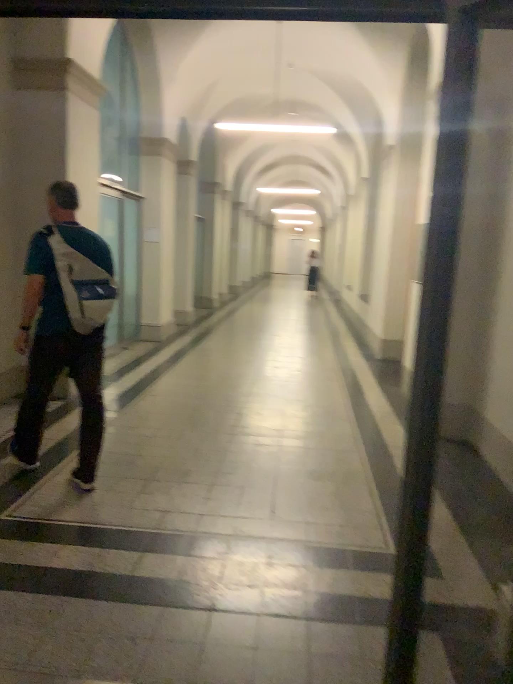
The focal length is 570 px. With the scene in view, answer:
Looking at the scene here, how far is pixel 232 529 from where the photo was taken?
2982 mm

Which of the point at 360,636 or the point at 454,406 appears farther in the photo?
the point at 454,406

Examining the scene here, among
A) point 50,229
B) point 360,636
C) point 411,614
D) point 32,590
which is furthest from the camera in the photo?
point 50,229

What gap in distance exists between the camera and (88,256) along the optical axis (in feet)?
11.0

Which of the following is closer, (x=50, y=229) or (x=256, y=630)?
(x=256, y=630)

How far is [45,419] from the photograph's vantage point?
4.55 meters

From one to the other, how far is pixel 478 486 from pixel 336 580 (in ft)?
5.16

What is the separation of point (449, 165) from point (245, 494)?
242cm

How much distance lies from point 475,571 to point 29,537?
214 centimetres

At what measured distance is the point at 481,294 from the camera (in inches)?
175

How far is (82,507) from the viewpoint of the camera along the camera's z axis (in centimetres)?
313

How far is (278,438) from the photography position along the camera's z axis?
4.42 metres

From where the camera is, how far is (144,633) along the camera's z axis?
2158 millimetres

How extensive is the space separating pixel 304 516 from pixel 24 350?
1900mm

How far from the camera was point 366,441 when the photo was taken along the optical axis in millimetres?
4438

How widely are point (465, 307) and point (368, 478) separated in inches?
68.6

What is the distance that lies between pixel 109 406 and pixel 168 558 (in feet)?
8.07

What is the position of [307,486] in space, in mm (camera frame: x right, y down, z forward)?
(325, 951, 3557)

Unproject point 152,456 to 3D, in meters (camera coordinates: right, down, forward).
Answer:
(-0.72, 0.85, 3.94)

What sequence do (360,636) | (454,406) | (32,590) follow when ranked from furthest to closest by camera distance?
1. (454,406)
2. (32,590)
3. (360,636)

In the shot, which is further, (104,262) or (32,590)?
(104,262)

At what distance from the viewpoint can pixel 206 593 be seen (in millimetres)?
2432

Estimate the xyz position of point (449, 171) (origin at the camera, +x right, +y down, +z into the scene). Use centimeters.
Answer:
(52, -44, 152)
